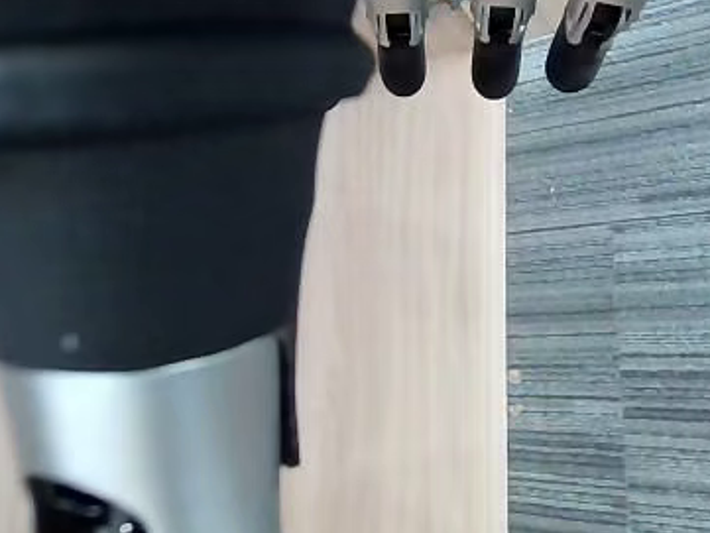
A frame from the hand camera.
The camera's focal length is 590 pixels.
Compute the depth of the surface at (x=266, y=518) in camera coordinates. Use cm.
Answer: roughly 7.4 centimeters
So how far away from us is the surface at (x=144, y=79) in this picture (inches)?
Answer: roughly 2.0 inches
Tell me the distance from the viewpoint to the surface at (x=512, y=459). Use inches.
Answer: roughly 25.0 inches
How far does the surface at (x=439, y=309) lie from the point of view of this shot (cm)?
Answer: roughly 64.8 centimeters
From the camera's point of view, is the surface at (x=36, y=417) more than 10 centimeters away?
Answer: no
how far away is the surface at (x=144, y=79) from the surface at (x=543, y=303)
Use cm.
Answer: roughly 63.9 centimeters
